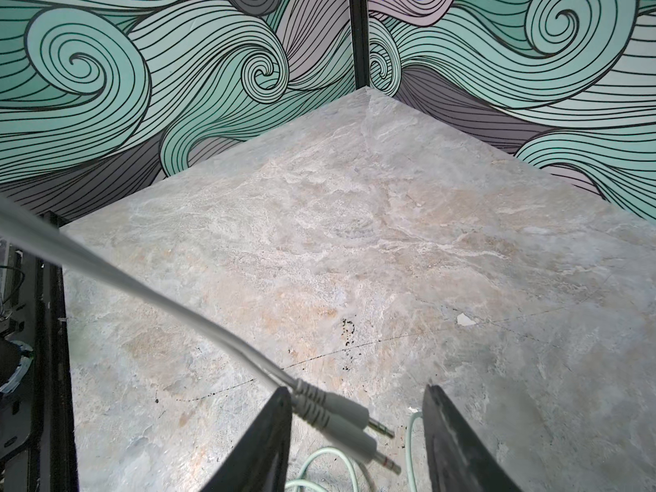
pixel (113,76) camera depth (cm): 51.2
sensor-to-pixel (415,458) distance (cm): 24.9
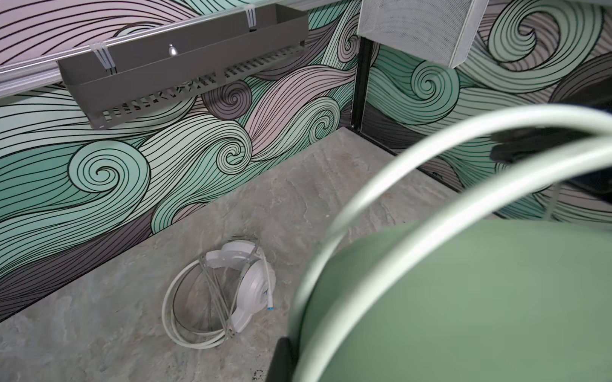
pixel (159,25) camera depth (cm): 46.8
sensor-to-pixel (163,158) distance (cm): 59.6
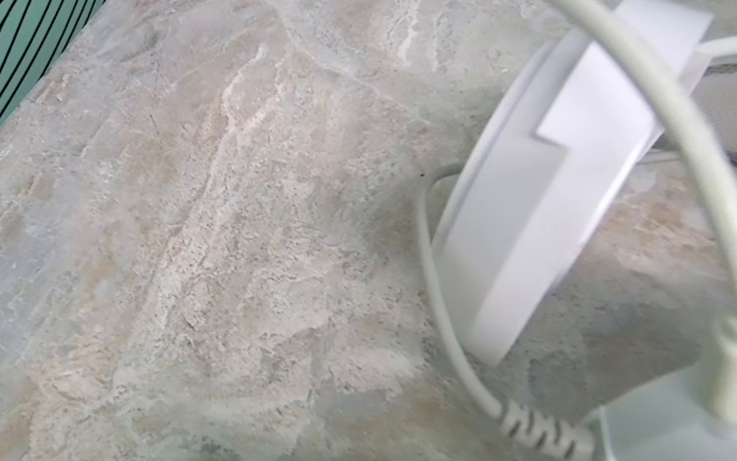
pixel (320,22) camera depth (cm): 31.8
sensor-to-pixel (50,435) distance (cm): 15.9
